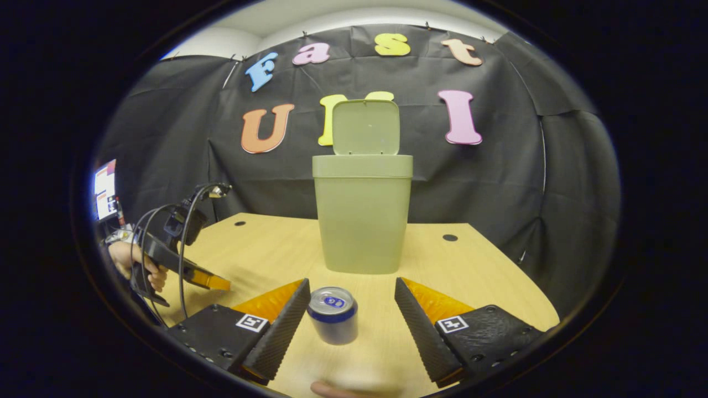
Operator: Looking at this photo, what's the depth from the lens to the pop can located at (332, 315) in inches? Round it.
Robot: 6
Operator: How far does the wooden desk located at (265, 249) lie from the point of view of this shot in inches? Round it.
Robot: 19
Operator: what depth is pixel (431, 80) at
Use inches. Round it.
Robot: 22
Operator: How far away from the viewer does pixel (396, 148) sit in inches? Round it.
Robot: 18
